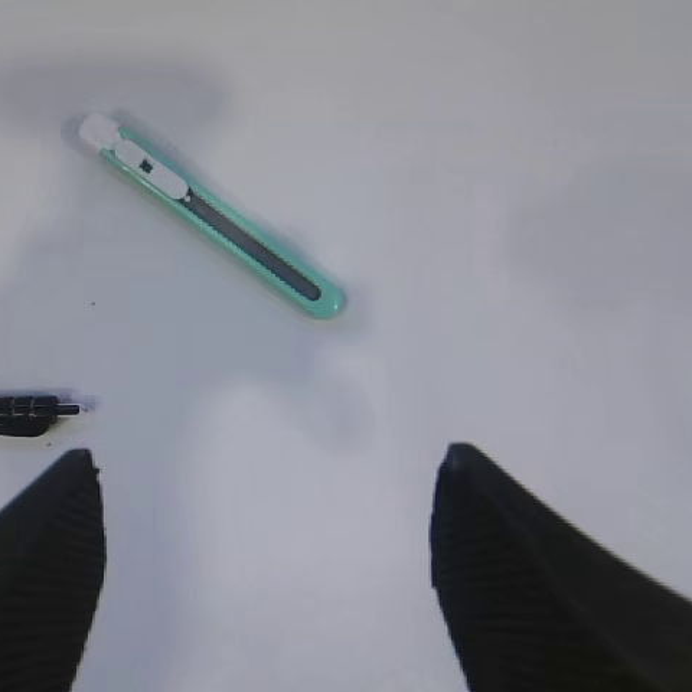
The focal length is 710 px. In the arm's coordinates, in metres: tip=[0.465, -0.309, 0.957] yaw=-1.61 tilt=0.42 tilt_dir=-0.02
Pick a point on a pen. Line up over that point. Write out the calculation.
Pen: pixel (13, 417)
Where the gripper would land: (260, 379)
Offset right in the picture ≈ -0.096 m
Offset up in the picture ≈ -0.013 m
Picture right, in the arm's axes = (cos(yaw), sin(yaw)) = (cos(-1.61), sin(-1.61)) = (-0.039, -0.999)
Picture up, in the arm's axes = (-sin(yaw), cos(yaw)) = (0.999, -0.039)
Move = offset right · picture right + offset up · picture up = -0.096 · (-0.039, -0.999) + (-0.013) · (0.999, -0.039) = (-0.009, 0.096) m
Target = tip + move = (0.465, -0.309) + (-0.009, 0.096) = (0.456, -0.213) m
Distance to move = √((-0.009)² + 0.096²) = 0.096 m
Lined up before the move (within 0.02 m)? 0.096 ≥ 0.02, so no
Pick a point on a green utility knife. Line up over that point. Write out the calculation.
Green utility knife: pixel (116, 143)
Where the gripper would land: (260, 379)
Offset right in the picture ≈ -0.058 m
Offset up in the picture ≈ 0.096 m
Picture right, in the arm's axes = (cos(yaw), sin(yaw)) = (cos(-1.61), sin(-1.61)) = (-0.039, -0.999)
Picture up, in the arm's axes = (-sin(yaw), cos(yaw)) = (0.999, -0.039)
Move = offset right · picture right + offset up · picture up = -0.058 · (-0.039, -0.999) + 0.096 · (0.999, -0.039) = (0.098, 0.054) m
Target = tip + move = (0.465, -0.309) + (0.098, 0.054) = (0.563, -0.255) m
Distance to move = √(0.098² + 0.054²) = 0.112 m
Lined up before the move (within 0.02 m)? 0.112 ≥ 0.02, so no
